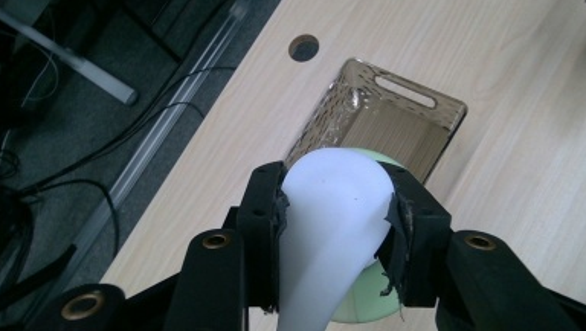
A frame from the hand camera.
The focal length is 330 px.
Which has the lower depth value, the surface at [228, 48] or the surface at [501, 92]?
the surface at [501, 92]
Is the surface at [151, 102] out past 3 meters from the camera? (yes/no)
no
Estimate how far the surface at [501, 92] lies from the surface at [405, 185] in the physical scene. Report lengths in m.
0.42 meters
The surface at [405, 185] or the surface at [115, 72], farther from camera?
the surface at [115, 72]
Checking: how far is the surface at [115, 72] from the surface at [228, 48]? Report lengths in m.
0.55 meters
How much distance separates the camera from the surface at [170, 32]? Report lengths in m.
1.47 meters
